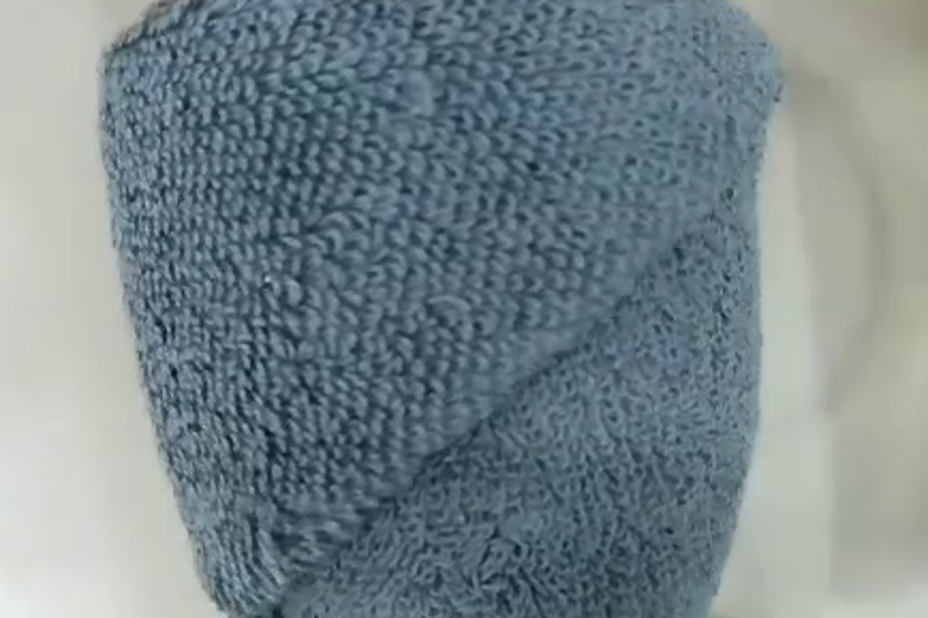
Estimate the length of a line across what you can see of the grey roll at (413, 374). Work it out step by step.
True size ≈ 7.0 cm
Edge pixels: (148, 397), (760, 346)
Size in the image = √((760 - 148)² + (397 - 346)²) = 614 px
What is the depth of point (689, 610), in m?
0.092
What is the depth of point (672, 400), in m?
0.083
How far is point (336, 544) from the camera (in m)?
0.080
